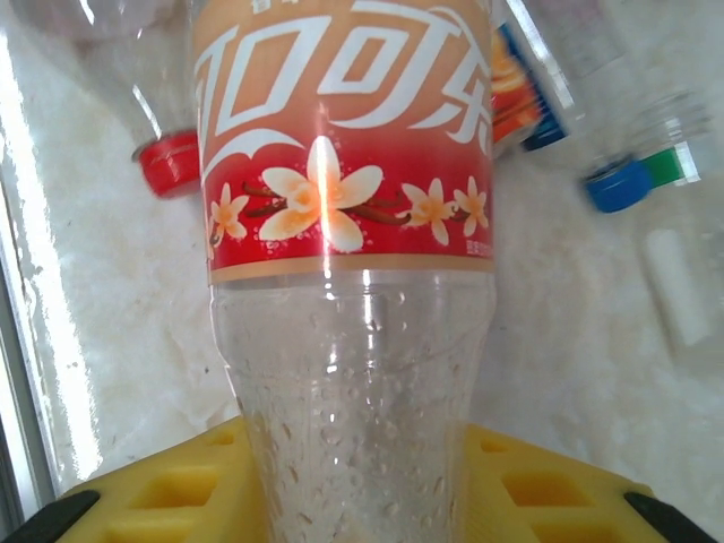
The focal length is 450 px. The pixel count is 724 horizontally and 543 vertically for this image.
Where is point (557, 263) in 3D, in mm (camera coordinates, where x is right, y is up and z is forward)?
(118, 8, 268)

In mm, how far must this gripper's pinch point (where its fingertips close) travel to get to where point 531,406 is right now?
202

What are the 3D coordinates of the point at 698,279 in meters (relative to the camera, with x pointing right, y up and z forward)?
(0.220, -0.002, 0.288)

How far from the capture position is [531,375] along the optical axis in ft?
0.865

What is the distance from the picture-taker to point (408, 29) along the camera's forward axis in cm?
6.0

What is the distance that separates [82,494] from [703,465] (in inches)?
14.81

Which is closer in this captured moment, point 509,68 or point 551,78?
point 509,68

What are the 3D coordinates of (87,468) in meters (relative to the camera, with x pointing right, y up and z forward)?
(-0.125, -0.088, 0.200)

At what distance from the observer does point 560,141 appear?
0.268 metres

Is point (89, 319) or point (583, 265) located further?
point (583, 265)

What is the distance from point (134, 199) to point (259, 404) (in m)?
0.174

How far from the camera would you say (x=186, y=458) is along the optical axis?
2.89 inches

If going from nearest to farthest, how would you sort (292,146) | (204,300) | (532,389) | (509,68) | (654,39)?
1. (292,146)
2. (509,68)
3. (204,300)
4. (532,389)
5. (654,39)

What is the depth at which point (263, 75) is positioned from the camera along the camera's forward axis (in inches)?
2.40

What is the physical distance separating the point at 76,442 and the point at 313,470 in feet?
0.627

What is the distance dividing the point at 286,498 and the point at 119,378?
0.571ft

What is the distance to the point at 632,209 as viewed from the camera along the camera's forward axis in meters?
0.283

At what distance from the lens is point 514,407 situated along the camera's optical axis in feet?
0.855

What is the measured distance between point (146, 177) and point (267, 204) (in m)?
0.134

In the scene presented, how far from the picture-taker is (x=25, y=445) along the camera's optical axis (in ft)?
0.635

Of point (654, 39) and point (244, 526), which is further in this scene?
point (654, 39)

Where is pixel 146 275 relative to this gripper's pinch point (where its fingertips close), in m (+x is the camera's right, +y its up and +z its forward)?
(-0.101, 0.036, 0.113)

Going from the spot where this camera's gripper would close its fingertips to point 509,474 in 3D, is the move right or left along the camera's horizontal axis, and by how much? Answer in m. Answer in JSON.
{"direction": "right", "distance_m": 0.022}

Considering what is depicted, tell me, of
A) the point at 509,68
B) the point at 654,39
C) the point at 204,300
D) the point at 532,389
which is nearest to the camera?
the point at 509,68

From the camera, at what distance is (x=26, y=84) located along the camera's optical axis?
0.634 feet

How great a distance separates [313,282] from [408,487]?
32 mm

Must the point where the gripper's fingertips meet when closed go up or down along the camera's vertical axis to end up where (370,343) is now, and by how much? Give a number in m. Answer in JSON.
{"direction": "up", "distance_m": 0.026}
